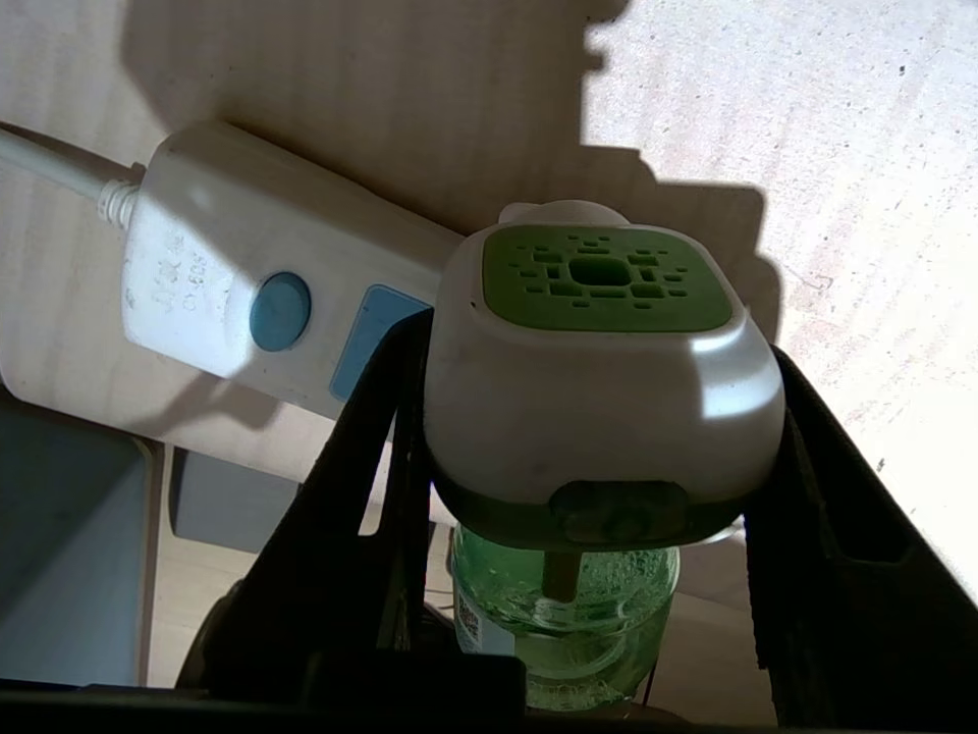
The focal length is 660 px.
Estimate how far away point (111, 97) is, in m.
0.17
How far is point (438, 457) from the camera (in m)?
0.10
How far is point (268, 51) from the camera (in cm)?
16.4
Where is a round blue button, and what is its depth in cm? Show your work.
Location: (282, 302)
Edges: (280, 273), (280, 350)
Size in the image = 350 - 273 = 77 px
Physical size ≈ 2.0 cm
Depth = focal length * physical size / size in the image = 660 * 2.0 / 77 = 17.1 cm
